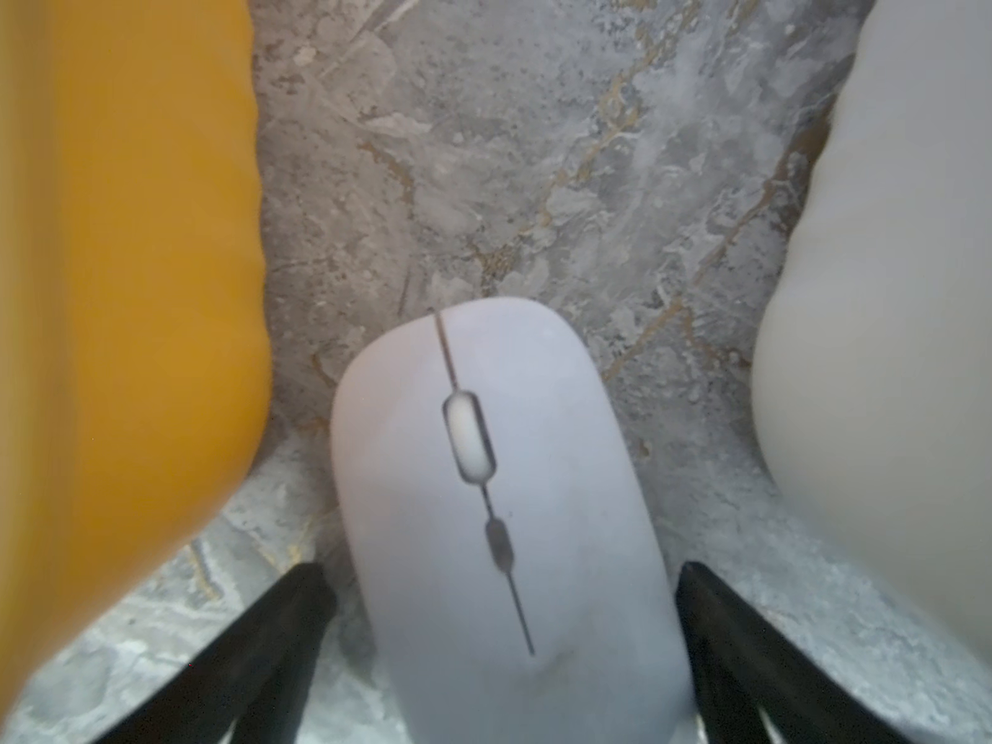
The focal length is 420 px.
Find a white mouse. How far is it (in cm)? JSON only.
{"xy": [581, 646], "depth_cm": 7.5}
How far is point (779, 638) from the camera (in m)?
0.071
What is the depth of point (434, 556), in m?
0.076
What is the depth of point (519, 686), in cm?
7.4
